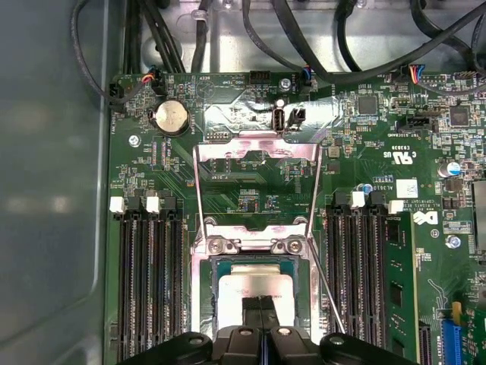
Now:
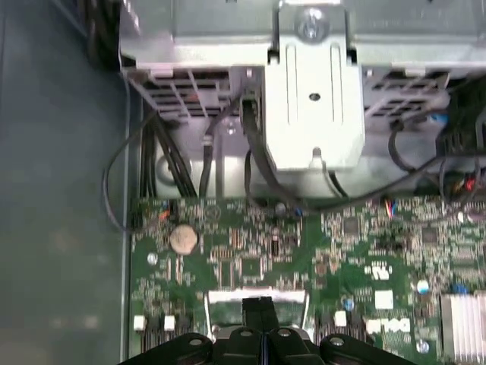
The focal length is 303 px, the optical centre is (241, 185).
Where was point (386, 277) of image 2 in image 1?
[410, 163]
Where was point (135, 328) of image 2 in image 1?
[113, 211]
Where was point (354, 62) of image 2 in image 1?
out of view
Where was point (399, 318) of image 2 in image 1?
[424, 211]
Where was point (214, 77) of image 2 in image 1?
out of view
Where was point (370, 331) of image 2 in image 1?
[393, 212]
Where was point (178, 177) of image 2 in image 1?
[166, 57]
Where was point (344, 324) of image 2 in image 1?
[362, 205]
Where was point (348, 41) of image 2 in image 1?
out of view
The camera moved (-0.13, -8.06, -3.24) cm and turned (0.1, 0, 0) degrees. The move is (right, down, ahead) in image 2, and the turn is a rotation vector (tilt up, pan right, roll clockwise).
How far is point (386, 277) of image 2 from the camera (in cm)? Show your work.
Same point in image 1: (410, 163)
Lens distortion: small
Without the rotation = (410, 163) rotated by (-0.1, 0, 0) degrees = (410, 164)
Shift in y = 164 − 277 = -113 px
Pixels from centre = 164 − 185 = -21 px
Depth = (focal length × move down − pixels from centre × move ahead) ÷ shift = (303 × (-8.06) − (-21) × (-3.24)) ÷ (-113) = (-2442.18 − 68.04) ÷ (-113) = -2510.22 ÷ (-113) = 22.2 cm
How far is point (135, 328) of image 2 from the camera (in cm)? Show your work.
Same point in image 1: (113, 211)
Lens distortion: small
Without the rotation = (113, 211) rotated by (-0.1, 0, 0) degrees = (113, 212)
Shift in y = 212 − 328 = -116 px
Pixels from centre = 212 − 185 = 27 px
Depth = (focal length × move down − pixels from centre × move ahead) ÷ shift = (303 × (-8.06) − 27 × (-3.24)) ÷ (-116) = (-2442.18 − (-87.48)) ÷ (-116) = -2354.7 ÷ (-116) = 20.3 cm
